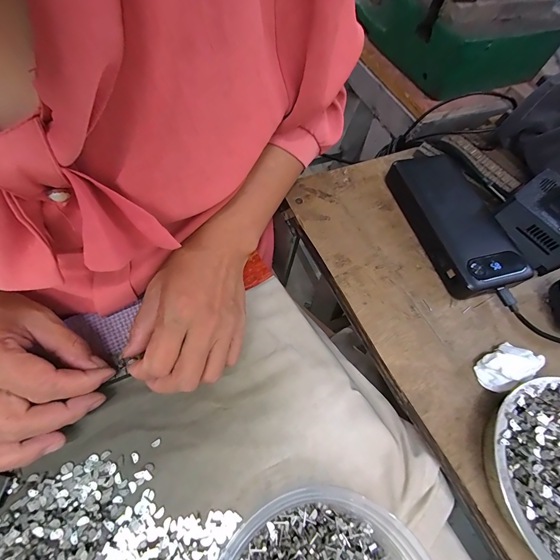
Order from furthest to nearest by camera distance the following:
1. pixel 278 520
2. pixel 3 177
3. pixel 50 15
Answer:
pixel 278 520
pixel 3 177
pixel 50 15

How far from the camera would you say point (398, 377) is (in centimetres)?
22.3

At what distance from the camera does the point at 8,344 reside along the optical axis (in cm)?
17.1

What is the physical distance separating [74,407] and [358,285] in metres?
0.23

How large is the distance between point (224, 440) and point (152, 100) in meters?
0.22

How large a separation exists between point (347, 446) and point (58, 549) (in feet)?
0.64

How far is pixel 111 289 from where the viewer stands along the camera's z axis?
228 millimetres

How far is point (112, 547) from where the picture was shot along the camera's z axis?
180 mm

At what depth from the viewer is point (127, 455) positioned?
0.20m

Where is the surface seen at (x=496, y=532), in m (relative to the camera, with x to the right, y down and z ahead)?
(0.138, 0.161, 0.186)

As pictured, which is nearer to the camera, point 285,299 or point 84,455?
point 84,455

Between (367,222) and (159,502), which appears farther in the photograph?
(367,222)

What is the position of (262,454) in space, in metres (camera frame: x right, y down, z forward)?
(-0.013, 0.128, 0.212)

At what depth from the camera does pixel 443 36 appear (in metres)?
0.42

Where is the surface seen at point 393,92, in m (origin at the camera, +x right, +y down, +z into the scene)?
(0.190, -0.313, 0.486)

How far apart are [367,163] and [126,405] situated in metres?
0.33

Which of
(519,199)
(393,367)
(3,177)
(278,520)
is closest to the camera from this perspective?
(3,177)

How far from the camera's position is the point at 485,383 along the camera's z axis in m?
0.23

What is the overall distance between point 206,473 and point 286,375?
0.09m

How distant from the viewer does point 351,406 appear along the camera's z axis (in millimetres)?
240

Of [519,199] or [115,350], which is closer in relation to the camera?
[115,350]

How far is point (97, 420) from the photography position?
211 millimetres

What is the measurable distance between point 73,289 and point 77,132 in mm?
143
